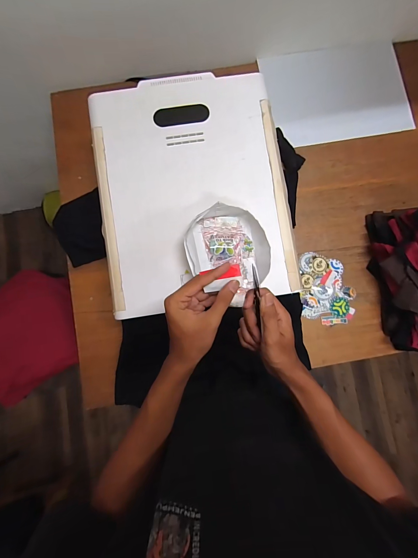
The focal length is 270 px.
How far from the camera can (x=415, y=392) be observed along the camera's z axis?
146.8 centimetres

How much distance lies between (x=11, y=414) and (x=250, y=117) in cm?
175.2

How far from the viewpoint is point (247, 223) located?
56.0 cm

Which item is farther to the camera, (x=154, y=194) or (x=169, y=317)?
(x=154, y=194)

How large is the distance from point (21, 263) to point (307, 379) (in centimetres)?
169.1

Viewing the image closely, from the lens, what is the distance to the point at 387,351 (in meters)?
0.711

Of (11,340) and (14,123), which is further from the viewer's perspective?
(14,123)

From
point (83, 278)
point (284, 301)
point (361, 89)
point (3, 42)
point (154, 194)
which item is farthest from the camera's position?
point (3, 42)

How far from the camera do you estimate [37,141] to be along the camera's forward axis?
1.654 m

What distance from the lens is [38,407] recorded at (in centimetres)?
143.5

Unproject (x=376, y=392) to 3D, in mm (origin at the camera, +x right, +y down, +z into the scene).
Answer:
(914, 616, 1454)

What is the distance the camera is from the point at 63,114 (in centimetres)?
77.5

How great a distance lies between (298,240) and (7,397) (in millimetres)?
1103

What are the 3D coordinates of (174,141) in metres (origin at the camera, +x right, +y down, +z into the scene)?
(-0.075, -0.301, 0.585)

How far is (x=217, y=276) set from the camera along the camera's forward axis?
0.357 metres

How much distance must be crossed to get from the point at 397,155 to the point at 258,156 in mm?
467

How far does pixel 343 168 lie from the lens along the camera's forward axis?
0.760 m

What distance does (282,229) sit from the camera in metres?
0.572

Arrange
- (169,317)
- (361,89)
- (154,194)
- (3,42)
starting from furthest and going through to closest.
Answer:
(3,42) > (361,89) > (154,194) > (169,317)

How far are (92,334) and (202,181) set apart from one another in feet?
1.555

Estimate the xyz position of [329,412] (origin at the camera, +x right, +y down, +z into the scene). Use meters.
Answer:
(0.173, 0.191, 0.383)

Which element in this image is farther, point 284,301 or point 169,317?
point 284,301

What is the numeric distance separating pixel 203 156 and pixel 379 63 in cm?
68.2
